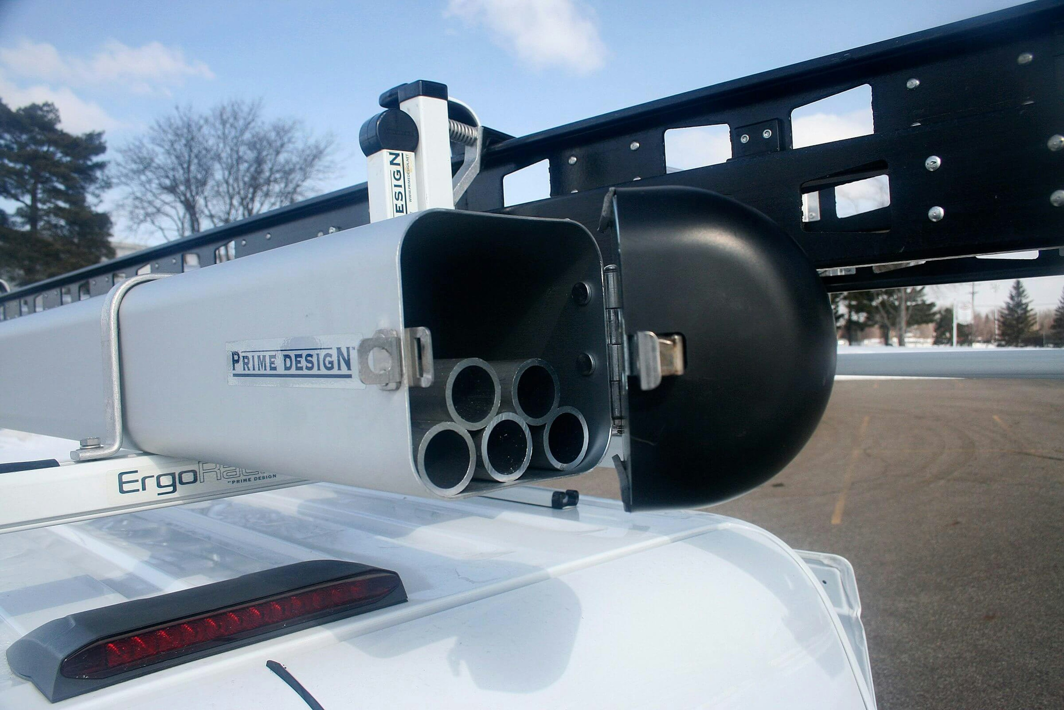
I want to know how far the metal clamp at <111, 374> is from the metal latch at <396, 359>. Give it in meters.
About 0.359 m, straight-line.

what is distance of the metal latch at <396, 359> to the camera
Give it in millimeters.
The camera is 554 mm from the metal latch at <396, 359>.

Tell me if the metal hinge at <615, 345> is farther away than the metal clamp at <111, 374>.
nope

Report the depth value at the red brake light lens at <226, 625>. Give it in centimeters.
It's roughly 63.5 cm from the lens.

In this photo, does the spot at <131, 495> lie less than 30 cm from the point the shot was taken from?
nope

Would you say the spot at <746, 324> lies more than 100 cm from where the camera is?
nope

